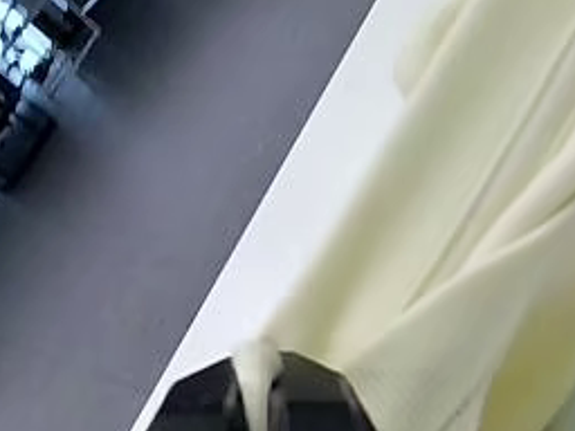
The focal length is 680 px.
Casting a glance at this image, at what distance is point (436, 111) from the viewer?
159 mm

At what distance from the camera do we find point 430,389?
0.115 m

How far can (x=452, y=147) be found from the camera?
0.153 m

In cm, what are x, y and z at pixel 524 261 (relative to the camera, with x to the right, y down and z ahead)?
(4.6, 0.9, 13.0)

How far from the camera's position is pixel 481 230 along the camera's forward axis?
13.9 centimetres

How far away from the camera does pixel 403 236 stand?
0.478 feet

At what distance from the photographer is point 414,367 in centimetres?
11.6

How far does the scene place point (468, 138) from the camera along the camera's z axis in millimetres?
153

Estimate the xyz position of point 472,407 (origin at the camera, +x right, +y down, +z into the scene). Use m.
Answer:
(0.034, 0.035, 0.119)

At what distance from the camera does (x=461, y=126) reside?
15.4 centimetres

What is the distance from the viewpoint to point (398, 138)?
15.9 centimetres
